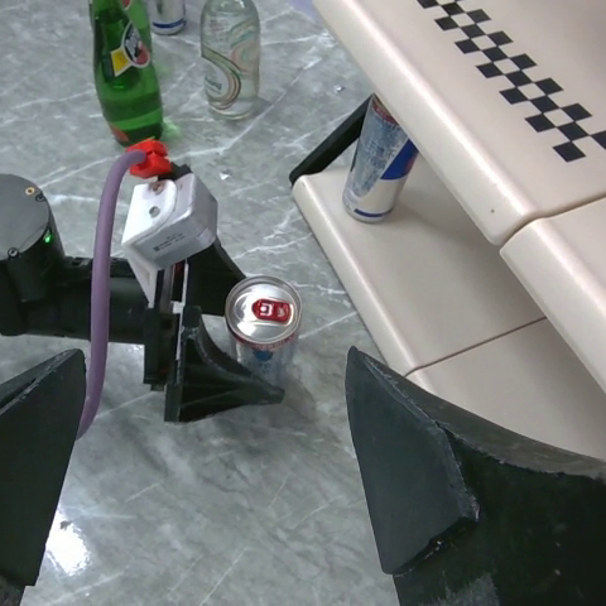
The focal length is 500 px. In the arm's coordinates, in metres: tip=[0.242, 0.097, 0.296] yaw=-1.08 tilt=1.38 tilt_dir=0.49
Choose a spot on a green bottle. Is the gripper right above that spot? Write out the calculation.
Green bottle: at (126, 85)
Spot straight below the gripper: (239, 495)
Error right in the picture ≈ -0.110 m
Error up in the picture ≈ 0.380 m
Picture right, in the arm's axes = (cos(yaw), sin(yaw)) = (cos(-1.08), sin(-1.08)) = (0.471, -0.882)
Picture up, in the arm's axes = (-sin(yaw), cos(yaw)) = (0.882, 0.471)
Move = error right × picture right + error up × picture up = -0.110 × (0.471, -0.882) + 0.380 × (0.882, 0.471) = (0.283, 0.276) m
Goal = tip + move = (0.242, 0.097) + (0.283, 0.276) = (0.525, 0.373) m
Length of the move = √(0.283² + 0.276²) = 0.395 m
Lined up (within 0.02 m)? 0.395 ≥ 0.02, so no
